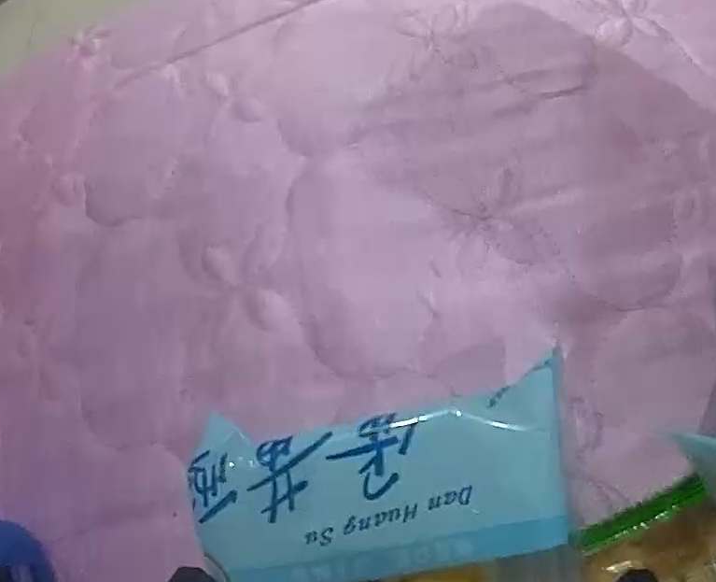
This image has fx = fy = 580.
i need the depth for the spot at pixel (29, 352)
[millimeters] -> 161 millimeters.
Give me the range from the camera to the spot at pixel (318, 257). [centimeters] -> 15.5 centimeters.
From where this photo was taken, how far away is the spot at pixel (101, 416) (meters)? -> 0.148 meters.
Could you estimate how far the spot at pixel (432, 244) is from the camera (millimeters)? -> 151 millimeters.
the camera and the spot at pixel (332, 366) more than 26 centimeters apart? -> No.
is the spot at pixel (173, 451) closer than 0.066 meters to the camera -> No.
